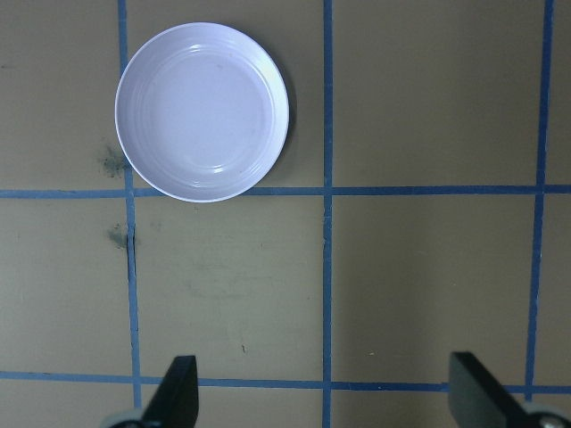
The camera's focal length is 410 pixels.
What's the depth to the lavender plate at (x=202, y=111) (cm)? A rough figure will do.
49cm
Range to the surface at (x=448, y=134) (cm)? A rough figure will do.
47cm
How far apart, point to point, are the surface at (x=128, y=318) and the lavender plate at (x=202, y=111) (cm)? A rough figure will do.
27cm
